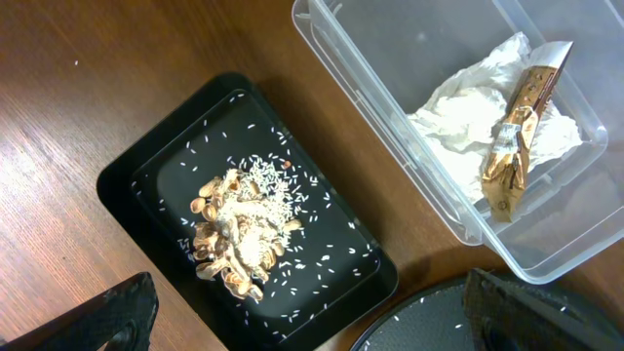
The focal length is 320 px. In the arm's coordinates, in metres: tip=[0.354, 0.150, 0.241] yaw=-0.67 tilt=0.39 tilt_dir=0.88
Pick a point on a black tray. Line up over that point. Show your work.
Black tray: at (156, 179)
Going straight down, the gripper lands at: (310, 192)
Offset right in the image ≈ -0.164 m
Offset up in the image ≈ 0.012 m
Image right, in the arm's axes = (cos(yaw), sin(yaw)) = (cos(-0.67), sin(-0.67)) = (0.784, -0.621)
Image up, in the arm's axes = (-sin(yaw), cos(yaw)) = (0.621, 0.784)
Move = offset right × image right + offset up × image up = -0.164 × (0.784, -0.621) + 0.012 × (0.621, 0.784) = (-0.121, 0.111) m
New position = tip + move = (0.354, 0.150) + (-0.121, 0.111) = (0.233, 0.261) m
Length of the move = √((-0.121)² + 0.111²) = 0.164 m
Lined up already (within 0.02 m)? 0.164 ≥ 0.02, so no
